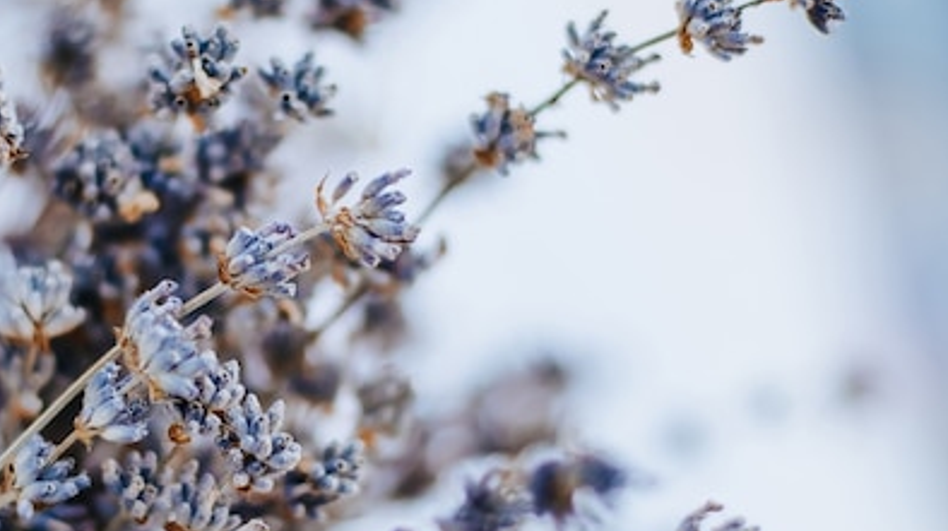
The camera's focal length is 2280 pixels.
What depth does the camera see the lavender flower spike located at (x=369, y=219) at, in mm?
about 291 mm
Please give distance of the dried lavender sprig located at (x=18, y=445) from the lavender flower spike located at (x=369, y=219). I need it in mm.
about 53 mm
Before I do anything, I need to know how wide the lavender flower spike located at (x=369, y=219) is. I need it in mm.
about 13 mm
